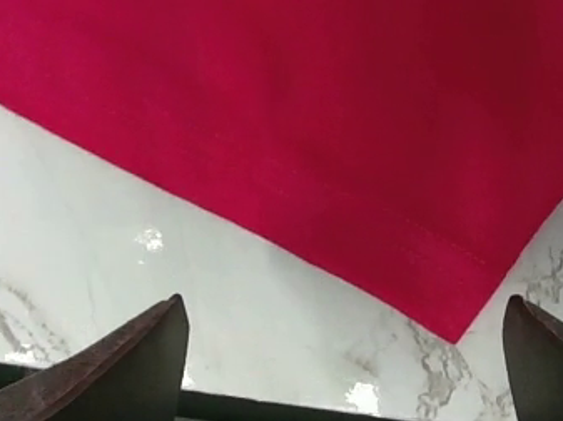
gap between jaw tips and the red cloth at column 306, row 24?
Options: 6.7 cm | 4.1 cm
6.7 cm
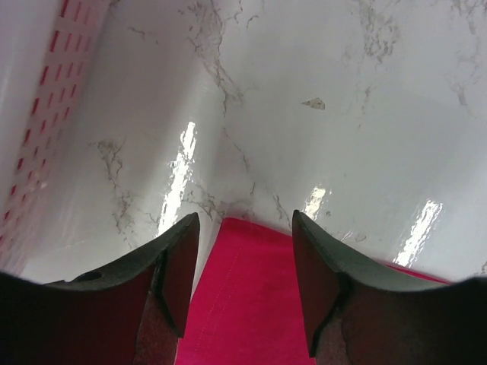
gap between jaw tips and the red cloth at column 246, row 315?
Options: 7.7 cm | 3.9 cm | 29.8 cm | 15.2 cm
7.7 cm
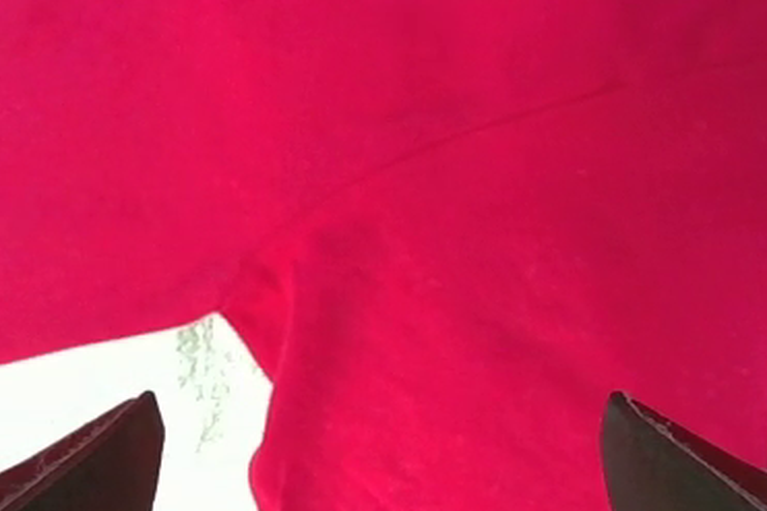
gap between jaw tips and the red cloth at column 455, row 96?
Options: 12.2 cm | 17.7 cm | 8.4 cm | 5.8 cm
12.2 cm
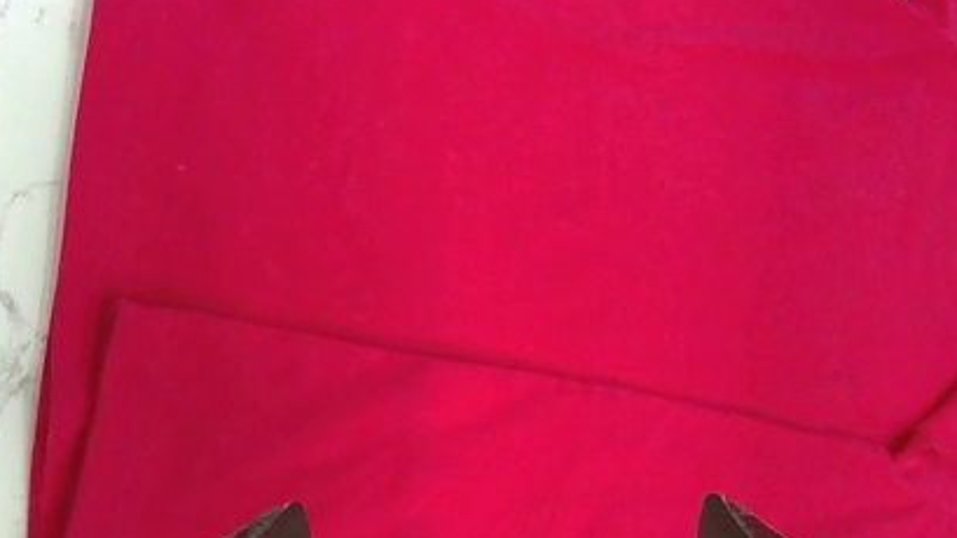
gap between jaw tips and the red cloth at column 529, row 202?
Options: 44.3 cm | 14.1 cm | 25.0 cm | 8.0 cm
25.0 cm
